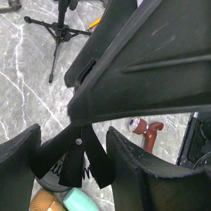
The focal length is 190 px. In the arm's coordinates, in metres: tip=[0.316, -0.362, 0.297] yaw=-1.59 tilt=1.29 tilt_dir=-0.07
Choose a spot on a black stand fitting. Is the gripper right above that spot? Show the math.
Black stand fitting: pixel (71, 162)
Going straight down, the gripper lands at: (73, 128)
Error right in the image ~ -0.002 m
Error up in the image ~ -0.026 m
Image right, in the arm's axes = (cos(yaw), sin(yaw)) = (cos(-1.59), sin(-1.59)) = (-0.019, -1.000)
Image up, in the arm's axes = (-sin(yaw), cos(yaw)) = (1.000, -0.019)
Move = error right * image right + error up * image up = -0.002 * (-0.019, -1.000) + (-0.026) * (1.000, -0.019) = (-0.026, 0.002) m
New position = tip + move = (0.316, -0.362) + (-0.026, 0.002) = (0.290, -0.360) m
Length of the move = sqrt((-0.026)**2 + 0.002**2) = 0.026 m
Lined up (within 0.02 m)? 0.026 >= 0.02, so no
